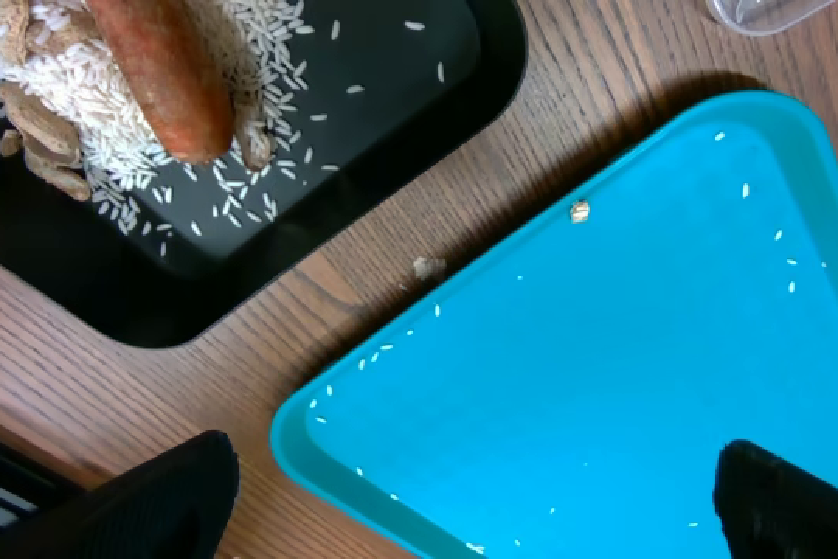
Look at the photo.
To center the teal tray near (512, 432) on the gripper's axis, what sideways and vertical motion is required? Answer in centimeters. right 2.0 centimeters, then down 13.3 centimeters
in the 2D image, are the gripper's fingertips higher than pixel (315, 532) yes
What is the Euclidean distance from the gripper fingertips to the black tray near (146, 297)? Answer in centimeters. 17.7 centimeters
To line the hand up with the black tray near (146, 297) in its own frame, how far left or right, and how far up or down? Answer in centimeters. left 13.6 centimeters, then down 2.4 centimeters
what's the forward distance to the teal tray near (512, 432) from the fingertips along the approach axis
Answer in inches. 5.9 inches
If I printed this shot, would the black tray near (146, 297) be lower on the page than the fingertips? no
